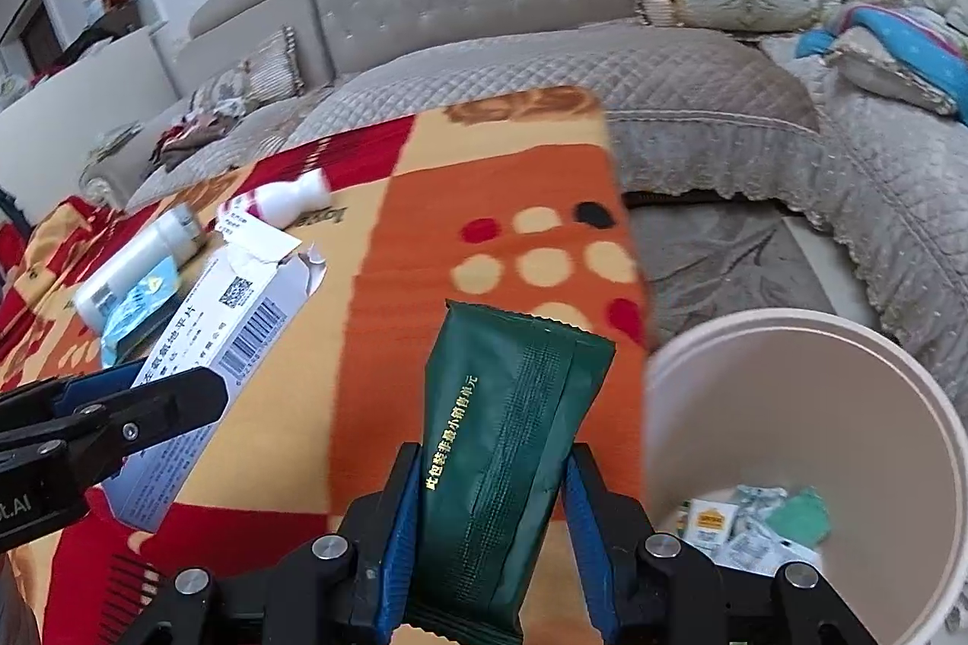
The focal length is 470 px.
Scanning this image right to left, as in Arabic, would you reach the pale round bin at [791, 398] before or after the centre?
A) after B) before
B) before
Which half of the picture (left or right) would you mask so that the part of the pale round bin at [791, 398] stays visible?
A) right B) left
B) left
